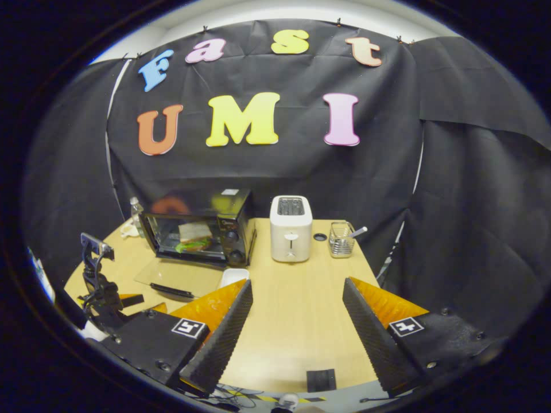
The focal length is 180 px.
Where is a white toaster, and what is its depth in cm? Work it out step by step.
Position in the image: (291, 218)
Endpoints: (270, 228), (311, 228)
Size in the image = 311 − 270 = 41 px
Real size ≈ 10.8 cm
Distance from the camera = focal length × real size / size in the image = 180 × 10.8 / 41 = 47.4 cm
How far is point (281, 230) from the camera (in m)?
0.474
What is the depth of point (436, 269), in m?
0.573
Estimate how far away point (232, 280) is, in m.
0.417
